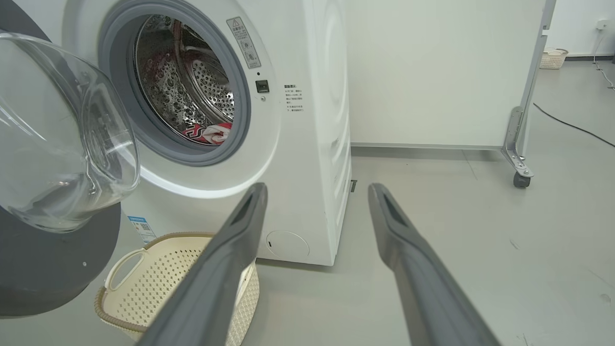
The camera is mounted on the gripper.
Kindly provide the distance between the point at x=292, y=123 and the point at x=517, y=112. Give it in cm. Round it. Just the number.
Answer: 86
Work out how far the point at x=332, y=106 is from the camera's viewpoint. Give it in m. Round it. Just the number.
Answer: 0.56
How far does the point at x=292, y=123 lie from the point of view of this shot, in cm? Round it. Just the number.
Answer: 45
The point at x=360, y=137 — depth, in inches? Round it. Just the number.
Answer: 41
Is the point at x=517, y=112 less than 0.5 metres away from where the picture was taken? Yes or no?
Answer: no
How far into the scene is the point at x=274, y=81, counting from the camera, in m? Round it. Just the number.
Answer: 0.44
